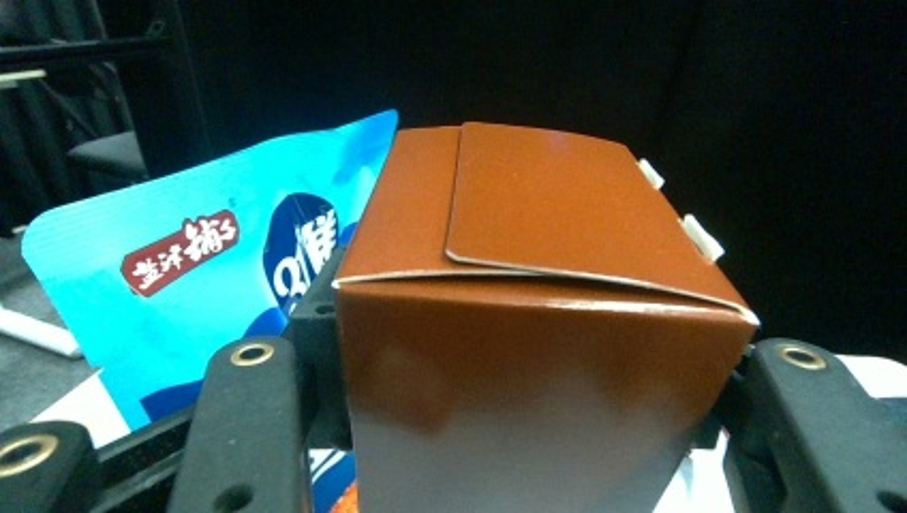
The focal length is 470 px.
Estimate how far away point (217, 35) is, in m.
1.157
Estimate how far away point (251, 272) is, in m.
0.160
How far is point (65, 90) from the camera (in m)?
1.307
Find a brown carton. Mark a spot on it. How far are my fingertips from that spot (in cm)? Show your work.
Where the fingertips would meet: at (493, 287), depth: about 11.4 cm
Brown carton: at (535, 321), depth: about 6.2 cm
Ahead = object depth - fingertip depth = 6.2 - 11.4 = -5.2 cm
Right of the fingertips: about 0.1 cm
Down from the fingertips: about 0.1 cm
Total distance = sqrt(ahead^2 + right^2 + down^2) = sqrt((-5.2)^2 + 0.1^2 + 0.1^2) = 5.2 cm
